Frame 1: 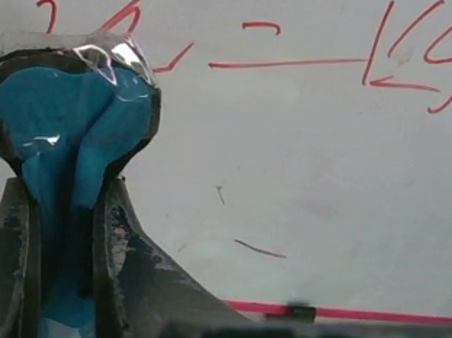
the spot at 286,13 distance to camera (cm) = 25.2
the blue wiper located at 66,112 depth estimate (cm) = 11.4
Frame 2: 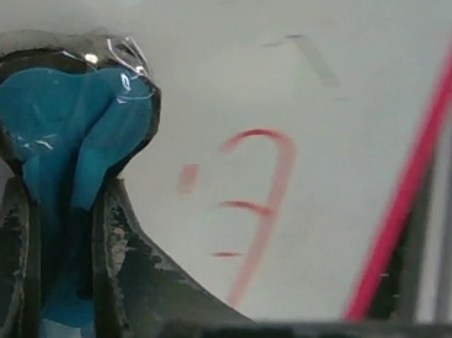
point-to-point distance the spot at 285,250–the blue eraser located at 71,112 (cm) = 11.1
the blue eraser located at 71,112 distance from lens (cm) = 11.2
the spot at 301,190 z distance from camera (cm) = 19.8
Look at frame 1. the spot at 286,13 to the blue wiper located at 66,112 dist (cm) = 15.6
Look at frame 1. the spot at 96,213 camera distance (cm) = 11.6
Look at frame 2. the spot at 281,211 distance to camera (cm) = 19.8
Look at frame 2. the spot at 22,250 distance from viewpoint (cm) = 9.5
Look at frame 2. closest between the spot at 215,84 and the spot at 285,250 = spot at 215,84
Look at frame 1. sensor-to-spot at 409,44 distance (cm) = 27.5
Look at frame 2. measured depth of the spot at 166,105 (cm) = 16.2
